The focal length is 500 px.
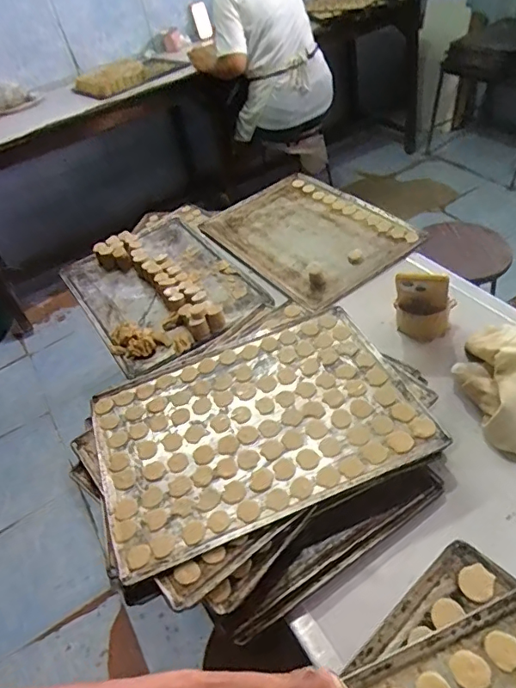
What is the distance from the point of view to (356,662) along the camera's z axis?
0.452 metres

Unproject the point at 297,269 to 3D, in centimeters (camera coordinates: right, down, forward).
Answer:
(8.6, -15.9, 107.7)

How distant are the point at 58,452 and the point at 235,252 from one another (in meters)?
1.194

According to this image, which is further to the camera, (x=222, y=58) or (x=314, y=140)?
(x=314, y=140)

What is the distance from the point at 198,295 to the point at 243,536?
1.762 ft

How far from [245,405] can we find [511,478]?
384 mm

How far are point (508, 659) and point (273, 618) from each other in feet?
0.846

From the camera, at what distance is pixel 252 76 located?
2049mm

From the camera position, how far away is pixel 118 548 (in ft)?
2.074

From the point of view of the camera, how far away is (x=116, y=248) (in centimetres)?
119.0

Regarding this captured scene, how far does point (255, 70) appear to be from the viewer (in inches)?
78.49

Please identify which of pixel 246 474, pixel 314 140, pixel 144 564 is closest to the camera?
pixel 144 564

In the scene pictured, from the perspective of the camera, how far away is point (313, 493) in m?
0.644

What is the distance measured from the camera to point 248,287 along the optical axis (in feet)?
3.515

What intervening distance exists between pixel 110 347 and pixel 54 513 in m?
0.987

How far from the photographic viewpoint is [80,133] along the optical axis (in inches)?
83.22

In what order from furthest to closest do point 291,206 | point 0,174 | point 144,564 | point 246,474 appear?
point 0,174 > point 291,206 > point 246,474 > point 144,564

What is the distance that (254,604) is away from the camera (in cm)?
60.1

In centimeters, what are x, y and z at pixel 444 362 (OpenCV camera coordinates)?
(31.4, 3.1, 84.8)

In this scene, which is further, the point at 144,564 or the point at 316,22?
the point at 316,22

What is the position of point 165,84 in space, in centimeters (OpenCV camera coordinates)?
(-40.6, -114.0, 221.0)

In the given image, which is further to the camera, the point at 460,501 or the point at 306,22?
the point at 306,22

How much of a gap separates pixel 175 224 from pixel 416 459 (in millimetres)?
863
